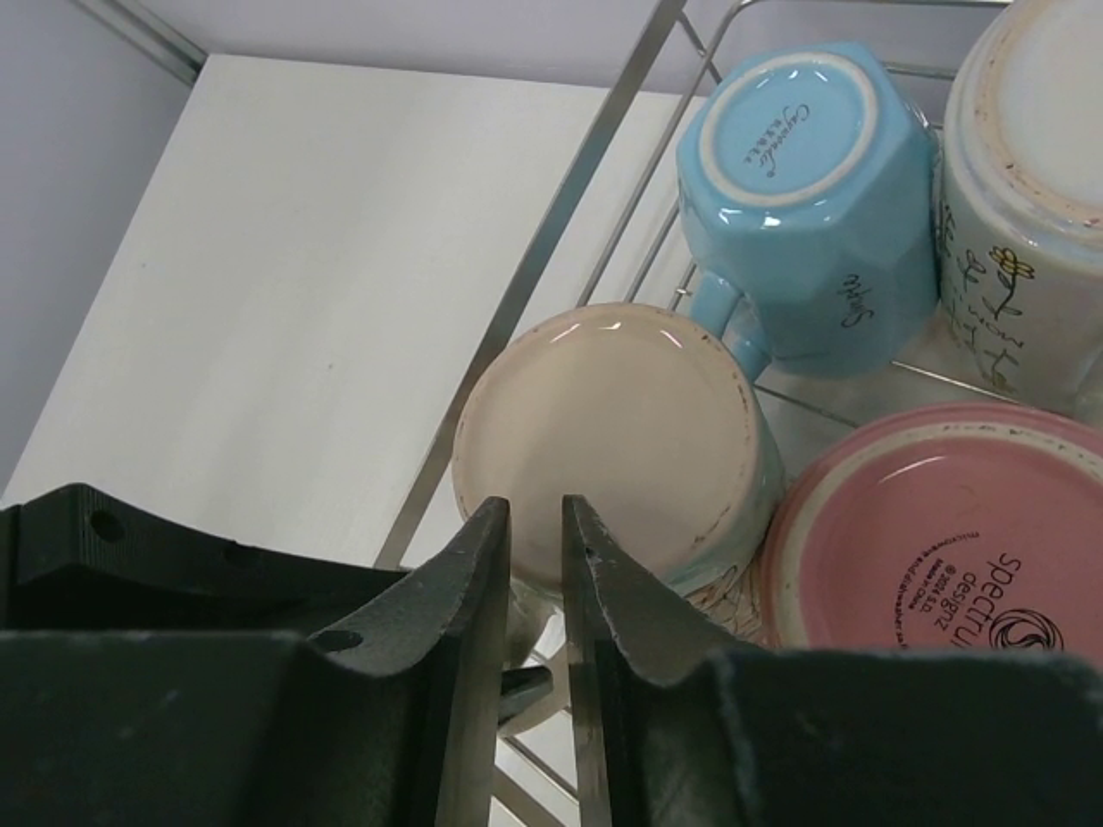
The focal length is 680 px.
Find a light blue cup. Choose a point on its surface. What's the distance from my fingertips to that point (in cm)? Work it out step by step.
Where the fingertips would meet: pixel (534, 511), depth ≈ 14.9 cm
Light blue cup: pixel (805, 159), depth ≈ 18.0 cm
Ahead = object depth − fingertip depth = 18.0 − 14.9 = 3.1 cm
Right of the fingertips ≈ 7.2 cm
Down from the fingertips ≈ -9.0 cm
Distance = √(ahead² + right² + down²) = √(3.1² + 7.2² + (-9.0)²) = 11.9 cm
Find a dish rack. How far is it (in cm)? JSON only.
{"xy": [810, 414], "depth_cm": 29.2}
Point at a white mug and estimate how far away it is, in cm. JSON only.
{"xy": [1021, 211], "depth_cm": 14.9}
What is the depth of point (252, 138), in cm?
54.1
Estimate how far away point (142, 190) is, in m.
0.648
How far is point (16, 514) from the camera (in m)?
0.135
